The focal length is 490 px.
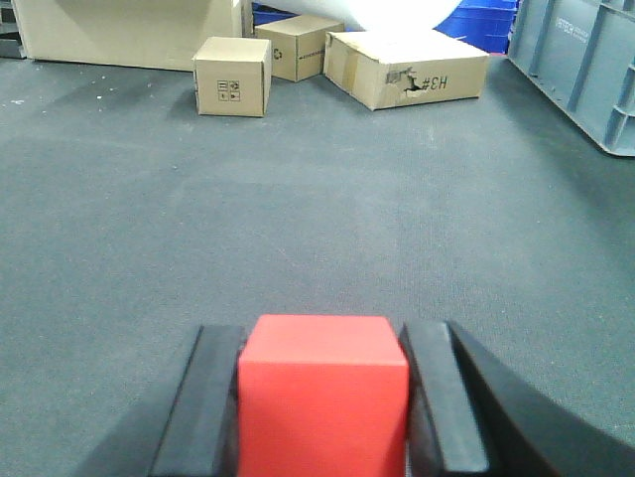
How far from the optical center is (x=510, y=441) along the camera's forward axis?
0.254 ft

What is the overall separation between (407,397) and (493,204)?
1.856 ft

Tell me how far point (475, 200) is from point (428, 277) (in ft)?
0.603

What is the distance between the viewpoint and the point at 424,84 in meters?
0.904

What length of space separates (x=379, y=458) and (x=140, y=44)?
42.08 inches

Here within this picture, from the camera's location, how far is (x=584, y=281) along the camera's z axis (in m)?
0.502

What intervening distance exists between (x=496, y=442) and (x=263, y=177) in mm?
610

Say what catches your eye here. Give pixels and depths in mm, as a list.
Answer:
- carpeted floor [317,198]: 629 mm

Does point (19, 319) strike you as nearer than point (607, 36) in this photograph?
Yes

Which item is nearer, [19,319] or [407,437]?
[407,437]

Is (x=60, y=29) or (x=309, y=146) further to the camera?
(x=60, y=29)

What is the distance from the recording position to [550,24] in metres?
0.983

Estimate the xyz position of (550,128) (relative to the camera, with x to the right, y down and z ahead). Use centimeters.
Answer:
(39.5, -15.5, 83.8)

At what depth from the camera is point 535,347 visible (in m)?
0.425

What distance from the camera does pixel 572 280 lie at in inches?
19.79

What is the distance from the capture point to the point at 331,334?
4.50 inches

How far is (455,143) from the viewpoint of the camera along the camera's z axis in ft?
2.577

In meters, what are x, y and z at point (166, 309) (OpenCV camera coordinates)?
(-0.138, 0.082, 0.451)
